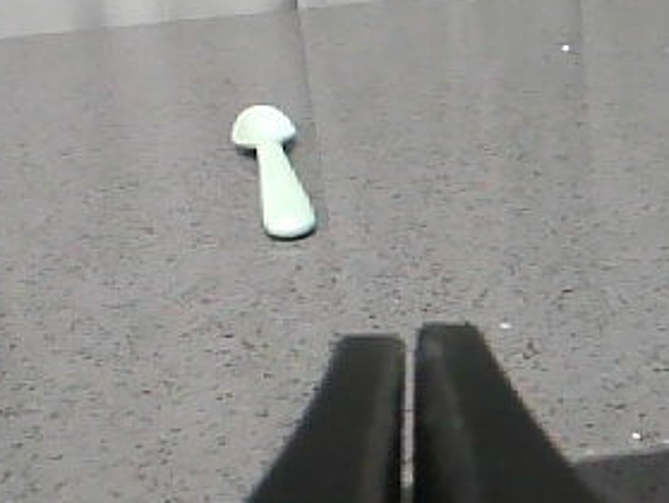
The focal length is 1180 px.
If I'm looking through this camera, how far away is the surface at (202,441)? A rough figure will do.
377 mm

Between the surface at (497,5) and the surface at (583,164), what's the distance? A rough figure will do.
349 mm

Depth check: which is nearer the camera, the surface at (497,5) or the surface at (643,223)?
the surface at (643,223)

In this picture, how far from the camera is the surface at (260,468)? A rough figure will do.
361 mm

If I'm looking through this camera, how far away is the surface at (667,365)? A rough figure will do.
390 mm

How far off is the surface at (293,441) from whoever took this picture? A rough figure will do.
96 mm

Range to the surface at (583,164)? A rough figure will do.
561 mm

